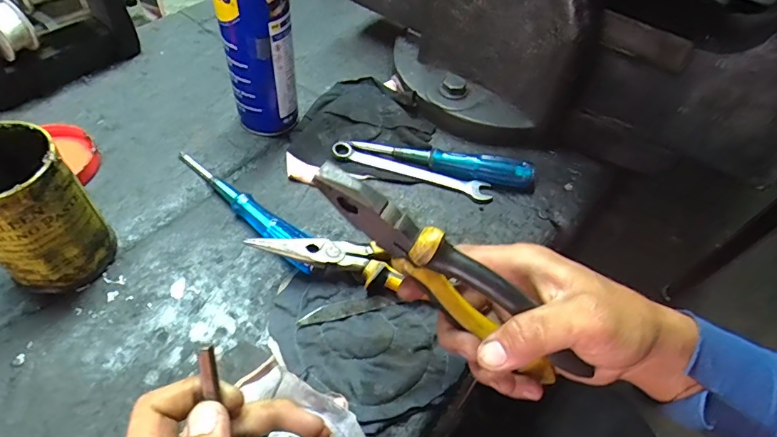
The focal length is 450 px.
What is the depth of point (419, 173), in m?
0.453
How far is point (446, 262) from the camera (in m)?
0.255
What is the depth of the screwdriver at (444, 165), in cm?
45.3
